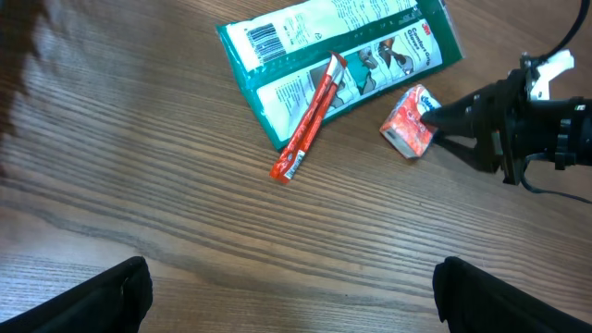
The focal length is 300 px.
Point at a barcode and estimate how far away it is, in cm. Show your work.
Location: (265, 43)
Edges: (258, 27), (273, 58)
Span in the image = √((273 − 258)² + (58 − 27)²) = 34 px
Actual span ≈ 3.6 cm
Distance from the camera = focal length × actual span ÷ span in the image = 300 × 3.6 ÷ 34 = 31.8 cm
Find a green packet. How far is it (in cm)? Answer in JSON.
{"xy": [391, 35], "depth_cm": 35.9}
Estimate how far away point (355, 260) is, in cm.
34.5
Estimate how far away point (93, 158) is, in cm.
27.9
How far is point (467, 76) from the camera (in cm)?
40.3
